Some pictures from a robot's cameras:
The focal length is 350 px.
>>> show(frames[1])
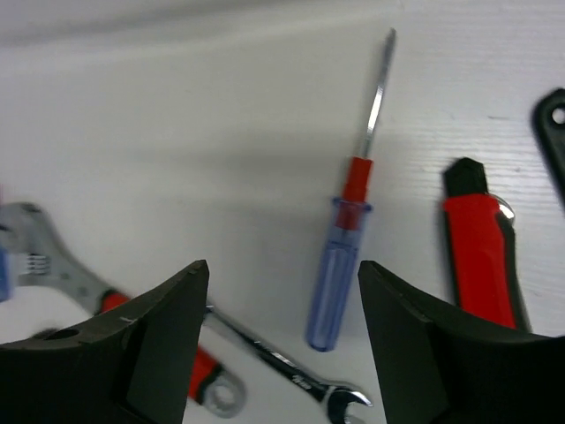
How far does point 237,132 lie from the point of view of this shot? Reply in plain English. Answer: Seen from the camera, point 237,132 lies at a depth of 22.7 cm.
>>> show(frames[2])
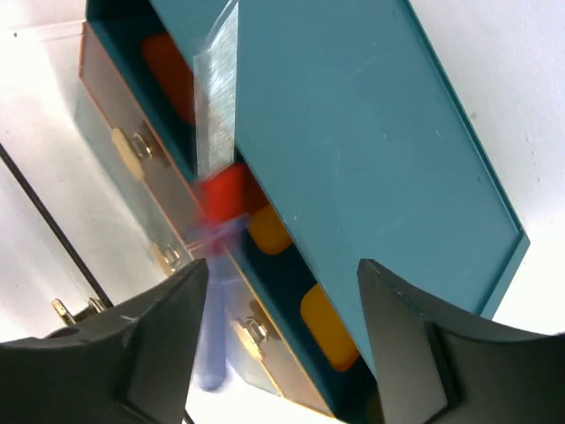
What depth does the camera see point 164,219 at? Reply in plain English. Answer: The image puts point 164,219 at a depth of 29.3 cm.
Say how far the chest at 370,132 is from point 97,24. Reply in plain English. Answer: Taking depth into account, the chest at 370,132 and point 97,24 are 18.7 cm apart.
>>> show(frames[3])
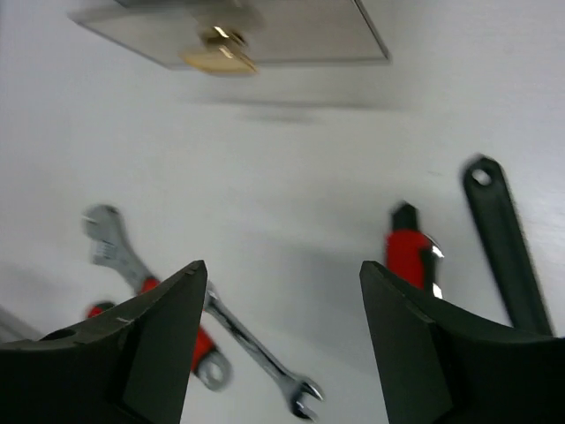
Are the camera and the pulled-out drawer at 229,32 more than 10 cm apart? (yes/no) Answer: Yes.
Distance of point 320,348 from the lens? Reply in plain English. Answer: Along the camera's viewing axis, point 320,348 is 26.7 cm out.
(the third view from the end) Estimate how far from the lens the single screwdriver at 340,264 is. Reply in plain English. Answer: The camera is separated from the single screwdriver at 340,264 by 20.3 cm.
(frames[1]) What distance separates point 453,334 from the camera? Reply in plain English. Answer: In camera coordinates, point 453,334 has a depth of 7.0 cm.
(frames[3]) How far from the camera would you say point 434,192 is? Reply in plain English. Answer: Measured from the camera, point 434,192 is 23.3 cm away.
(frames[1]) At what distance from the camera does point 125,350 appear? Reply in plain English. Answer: The distance between the lens and point 125,350 is 7.5 cm.
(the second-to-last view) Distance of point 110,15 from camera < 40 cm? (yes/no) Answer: Yes.
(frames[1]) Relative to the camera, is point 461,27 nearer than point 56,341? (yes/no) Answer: No.
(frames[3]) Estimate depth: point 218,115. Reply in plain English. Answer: From where the picture was taken, point 218,115 is about 32.7 cm away.
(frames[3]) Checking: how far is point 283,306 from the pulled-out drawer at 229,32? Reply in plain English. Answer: The actual distance between point 283,306 and the pulled-out drawer at 229,32 is close to 20.3 cm.
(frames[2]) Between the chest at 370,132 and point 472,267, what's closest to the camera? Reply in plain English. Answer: For the chest at 370,132 versus point 472,267, closer to the camera is the chest at 370,132.
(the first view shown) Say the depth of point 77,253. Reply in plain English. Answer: In camera coordinates, point 77,253 has a depth of 27.7 cm.
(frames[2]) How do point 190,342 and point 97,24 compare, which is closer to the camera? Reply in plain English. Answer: The nearer to the camera, of point 190,342 and point 97,24, is point 190,342.
